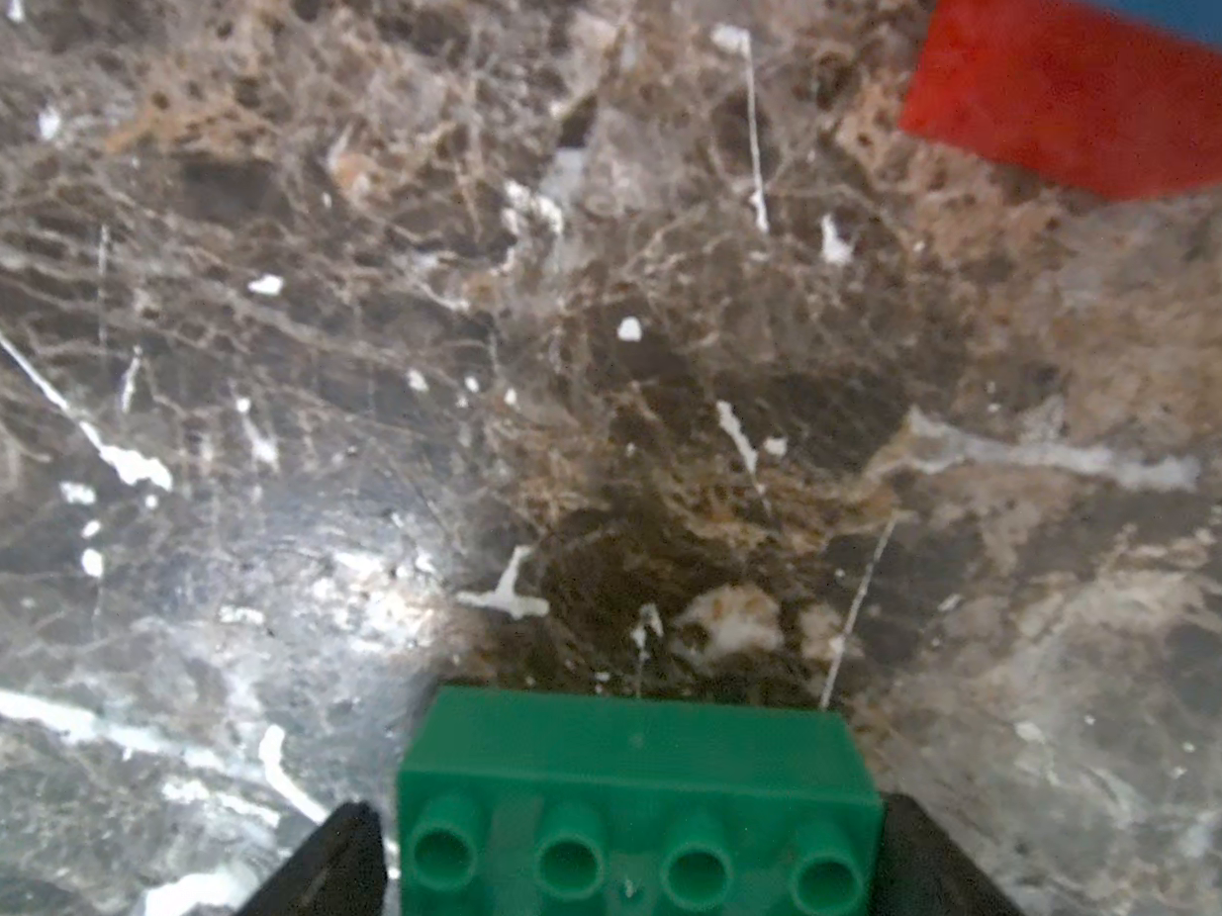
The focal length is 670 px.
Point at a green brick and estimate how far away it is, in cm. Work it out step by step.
Pixel: (637, 844)
Endpoints: (398, 837), (872, 872)
Size in the image = sqrt((872 - 398)**2 + (872 - 837)**2) = 475 px
Real size ~ 5.9 cm
Depth = focal length * real size / size in the image = 670 * 5.9 / 475 = 8.3 cm
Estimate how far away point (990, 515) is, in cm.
9.7
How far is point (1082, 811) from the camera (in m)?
0.11
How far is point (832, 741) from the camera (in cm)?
9.5
